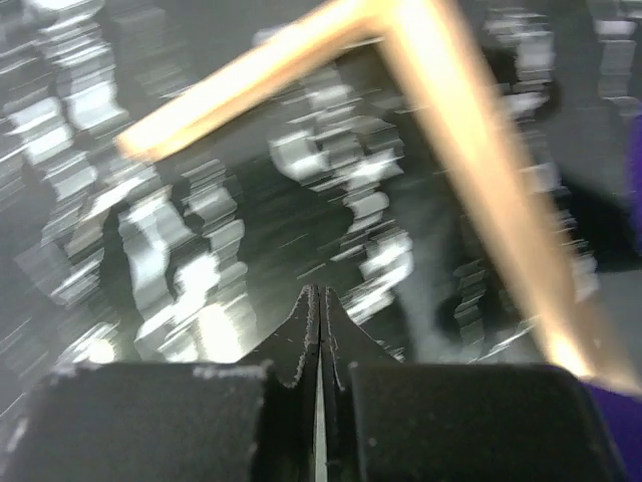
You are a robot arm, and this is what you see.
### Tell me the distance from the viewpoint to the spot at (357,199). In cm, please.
20.8 cm

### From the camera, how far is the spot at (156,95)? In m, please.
0.206 m

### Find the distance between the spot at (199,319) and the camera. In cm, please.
22.0 cm

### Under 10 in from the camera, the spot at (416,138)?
yes

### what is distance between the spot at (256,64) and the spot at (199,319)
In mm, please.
137 mm

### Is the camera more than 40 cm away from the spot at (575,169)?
no

